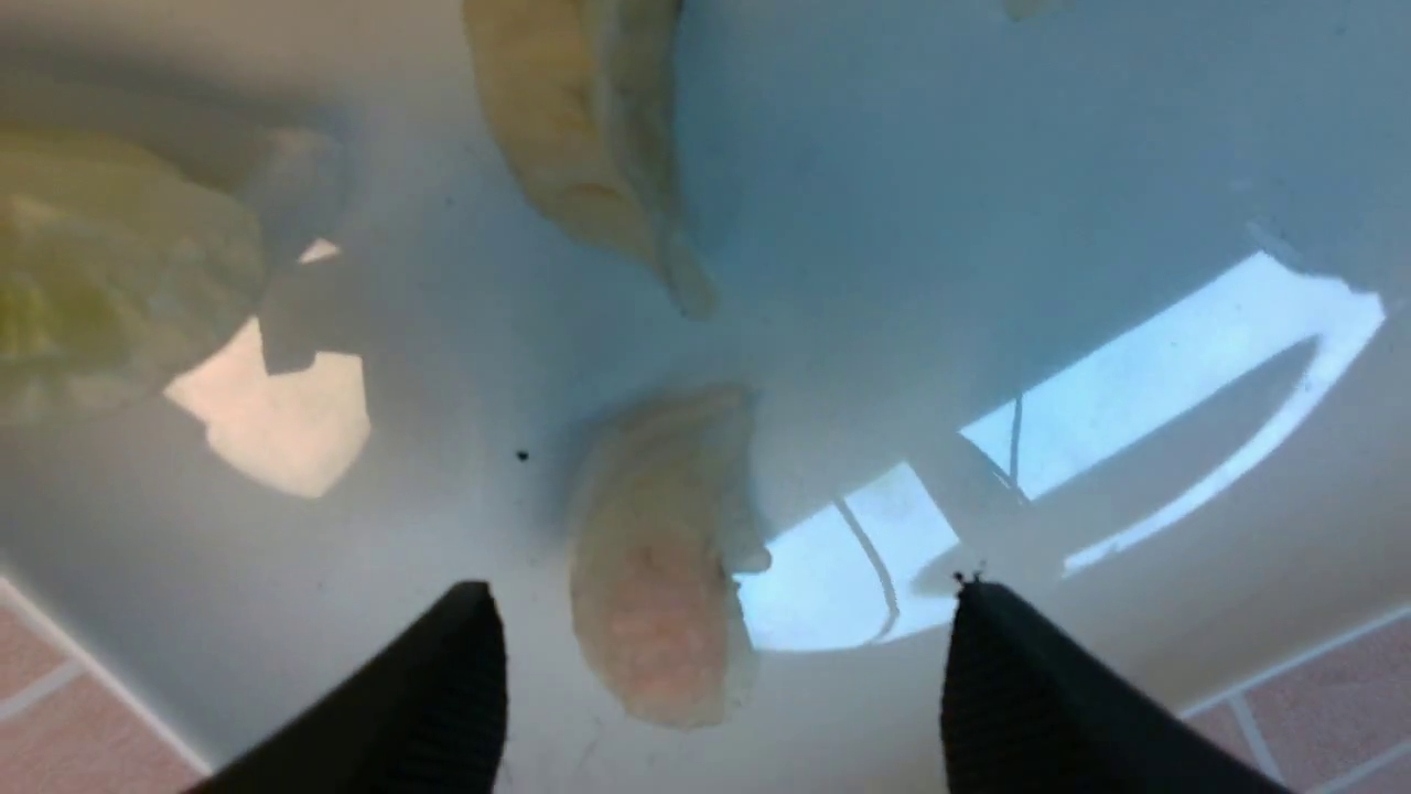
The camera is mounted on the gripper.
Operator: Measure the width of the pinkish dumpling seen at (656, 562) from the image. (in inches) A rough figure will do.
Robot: 1 inch
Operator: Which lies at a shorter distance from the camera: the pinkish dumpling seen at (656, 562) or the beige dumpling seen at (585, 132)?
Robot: the beige dumpling
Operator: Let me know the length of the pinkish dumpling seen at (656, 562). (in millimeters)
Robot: 45 millimeters
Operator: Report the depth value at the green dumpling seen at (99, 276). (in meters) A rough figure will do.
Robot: 0.10 meters
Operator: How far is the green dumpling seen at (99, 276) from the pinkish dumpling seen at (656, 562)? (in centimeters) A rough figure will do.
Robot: 7 centimeters
